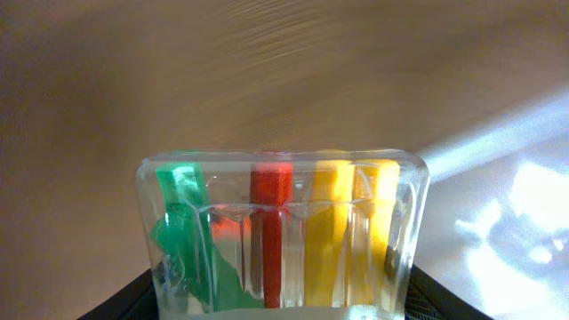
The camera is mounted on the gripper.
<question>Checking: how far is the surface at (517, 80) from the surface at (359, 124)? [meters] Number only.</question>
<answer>0.145</answer>
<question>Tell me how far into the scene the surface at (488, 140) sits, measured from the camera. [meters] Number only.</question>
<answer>0.259</answer>
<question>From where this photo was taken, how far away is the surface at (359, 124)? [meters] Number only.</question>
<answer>0.265</answer>
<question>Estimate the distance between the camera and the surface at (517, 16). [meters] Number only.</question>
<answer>0.252</answer>
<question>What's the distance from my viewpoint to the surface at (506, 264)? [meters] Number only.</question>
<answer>0.266</answer>
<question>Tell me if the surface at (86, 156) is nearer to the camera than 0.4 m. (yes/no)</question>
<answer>Yes</answer>
